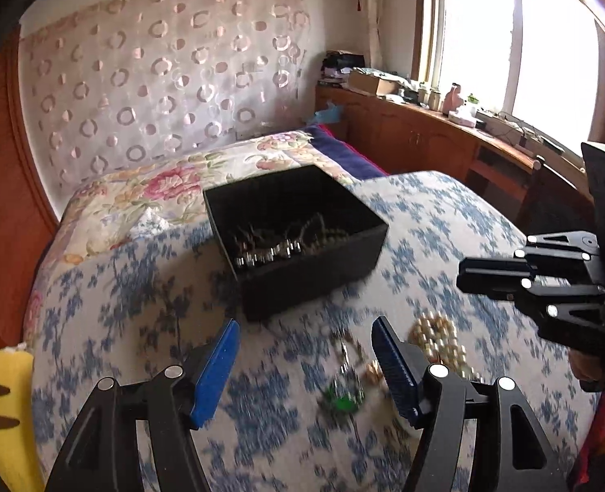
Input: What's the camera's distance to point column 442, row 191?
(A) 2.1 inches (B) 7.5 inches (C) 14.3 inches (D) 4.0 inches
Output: (C) 14.3 inches
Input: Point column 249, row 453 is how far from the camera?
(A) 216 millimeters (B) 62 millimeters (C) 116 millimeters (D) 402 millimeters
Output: (C) 116 millimeters
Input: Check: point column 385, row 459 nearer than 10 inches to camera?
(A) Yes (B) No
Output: (A) Yes
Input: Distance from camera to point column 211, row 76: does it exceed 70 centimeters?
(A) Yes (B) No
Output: (A) Yes
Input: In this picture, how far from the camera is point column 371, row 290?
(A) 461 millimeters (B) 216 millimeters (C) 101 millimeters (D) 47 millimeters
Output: (B) 216 millimeters
